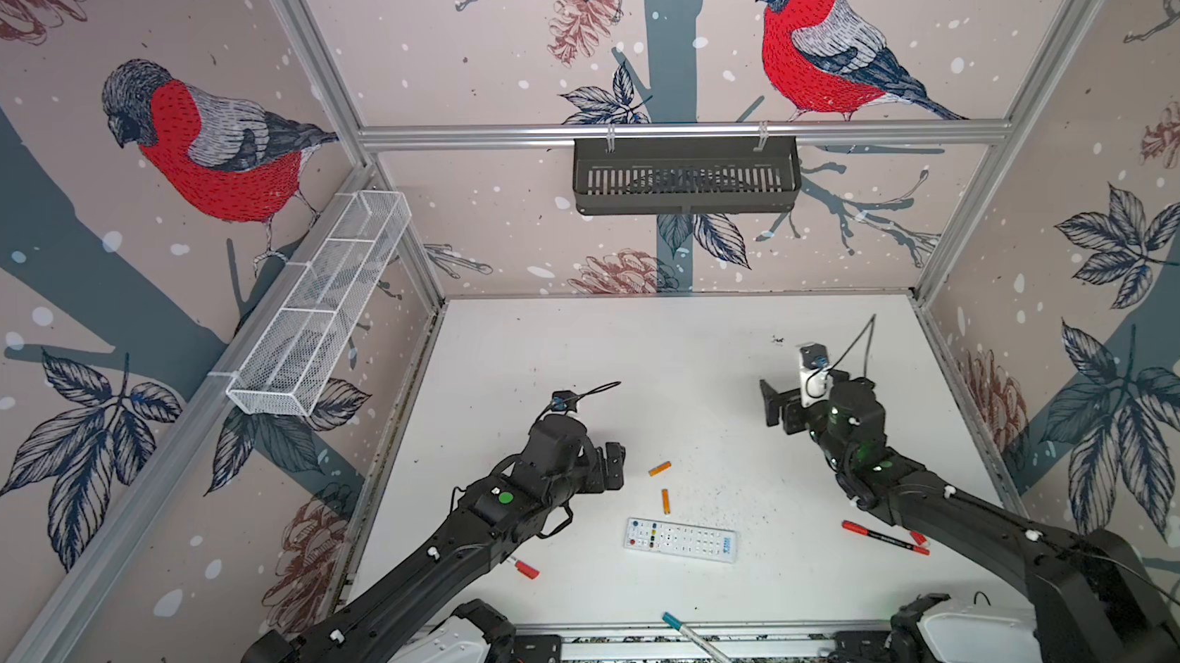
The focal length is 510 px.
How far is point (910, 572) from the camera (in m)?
0.832
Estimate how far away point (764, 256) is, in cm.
122.4
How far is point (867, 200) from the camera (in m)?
1.111
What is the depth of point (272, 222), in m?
0.785
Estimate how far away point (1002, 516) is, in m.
0.514
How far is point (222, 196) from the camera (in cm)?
69.7
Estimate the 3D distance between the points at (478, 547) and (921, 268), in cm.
115.2
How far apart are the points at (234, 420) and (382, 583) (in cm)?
41.5
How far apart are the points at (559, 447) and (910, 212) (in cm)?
92.6
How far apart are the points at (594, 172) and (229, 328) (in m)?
0.627
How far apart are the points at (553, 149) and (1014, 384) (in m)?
0.996
